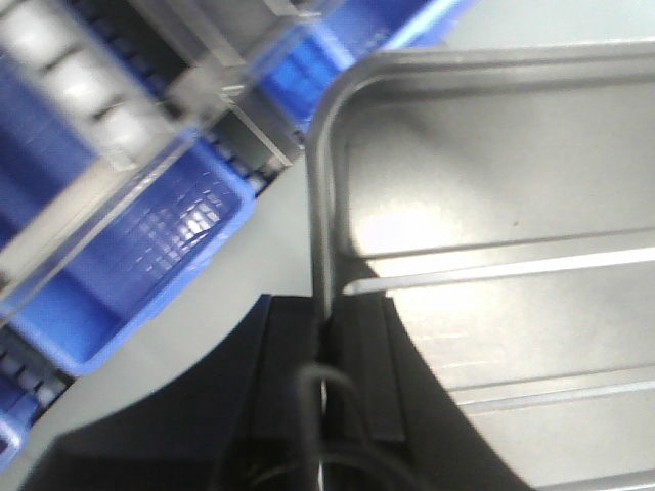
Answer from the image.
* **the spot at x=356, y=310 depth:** 10.5cm
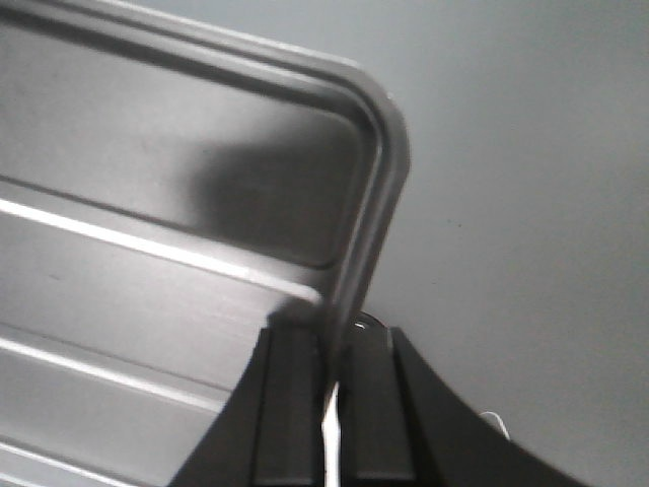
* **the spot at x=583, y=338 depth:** 92.8cm
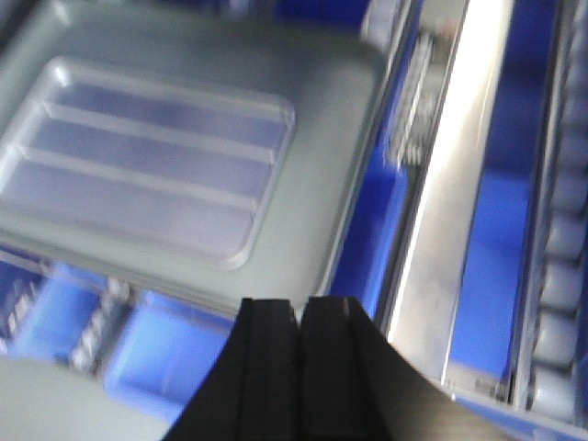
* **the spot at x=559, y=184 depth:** 33.9cm
